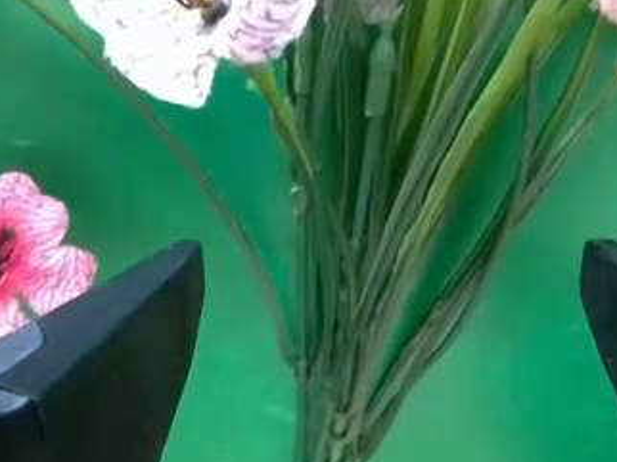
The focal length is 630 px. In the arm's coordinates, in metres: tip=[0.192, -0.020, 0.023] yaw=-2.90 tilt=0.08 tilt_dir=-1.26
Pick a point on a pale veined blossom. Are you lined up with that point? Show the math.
Pale veined blossom: pixel (184, 0)
Where the gripper would land: (401, 222)
Offset right in the picture ≈ -0.030 m
Offset up in the picture ≈ 0.046 m
Picture right, in the arm's axes = (cos(yaw), sin(yaw)) = (cos(-2.90), sin(-2.90)) = (-0.971, -0.239)
Picture up, in the arm's axes = (-sin(yaw), cos(yaw)) = (0.239, -0.971)
Move = offset right × picture right + offset up × picture up = -0.030 × (-0.971, -0.239) + 0.046 × (0.239, -0.971) = (0.040, -0.037) m
New position = tip + move = (0.192, -0.020) + (0.040, -0.037) = (0.232, -0.057) m
Distance to move = √(0.040² + (-0.037)²) = 0.054 m
Lined up (within 0.02 m)? 0.054 ≥ 0.02, so no
